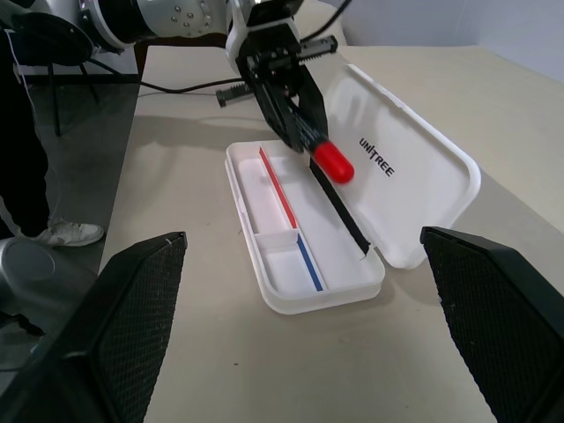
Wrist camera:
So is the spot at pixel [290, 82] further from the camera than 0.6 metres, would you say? no
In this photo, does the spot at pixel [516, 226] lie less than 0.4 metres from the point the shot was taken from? yes
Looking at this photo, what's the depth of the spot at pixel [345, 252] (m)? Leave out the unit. 0.267
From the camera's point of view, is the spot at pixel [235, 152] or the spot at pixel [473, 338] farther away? spot at pixel [235, 152]
